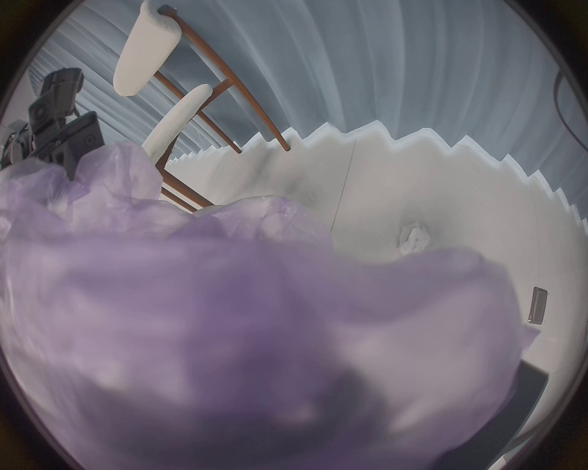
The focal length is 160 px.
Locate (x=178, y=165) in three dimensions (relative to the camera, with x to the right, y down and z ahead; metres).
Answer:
(-1.092, -0.668, 1.221)

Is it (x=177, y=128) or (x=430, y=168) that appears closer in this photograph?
(x=177, y=128)

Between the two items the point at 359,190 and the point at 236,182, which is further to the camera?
the point at 236,182

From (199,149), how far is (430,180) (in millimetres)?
1468

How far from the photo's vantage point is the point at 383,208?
442mm

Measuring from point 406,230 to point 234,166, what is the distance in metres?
0.875

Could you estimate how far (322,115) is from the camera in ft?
1.882

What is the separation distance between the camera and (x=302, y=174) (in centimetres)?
61.5

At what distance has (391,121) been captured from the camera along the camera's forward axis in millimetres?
422

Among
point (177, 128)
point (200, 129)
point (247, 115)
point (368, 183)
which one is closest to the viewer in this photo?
point (177, 128)

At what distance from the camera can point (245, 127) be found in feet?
2.367

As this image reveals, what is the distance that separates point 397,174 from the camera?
455mm

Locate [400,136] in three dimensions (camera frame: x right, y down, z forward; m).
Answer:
(0.395, -0.368, 0.455)

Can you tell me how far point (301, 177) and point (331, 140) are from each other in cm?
21.6

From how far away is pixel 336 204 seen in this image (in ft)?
1.676

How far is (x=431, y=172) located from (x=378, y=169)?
19.3cm

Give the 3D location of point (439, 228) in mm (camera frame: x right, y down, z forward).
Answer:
(426, -21, 360)

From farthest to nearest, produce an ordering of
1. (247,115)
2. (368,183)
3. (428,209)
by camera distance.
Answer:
(247,115) → (368,183) → (428,209)

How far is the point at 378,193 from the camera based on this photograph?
0.462 metres

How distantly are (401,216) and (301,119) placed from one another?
547 millimetres

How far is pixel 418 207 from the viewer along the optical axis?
1.320 ft

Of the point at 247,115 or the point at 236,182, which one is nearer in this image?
the point at 247,115

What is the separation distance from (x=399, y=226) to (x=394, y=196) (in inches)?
4.10
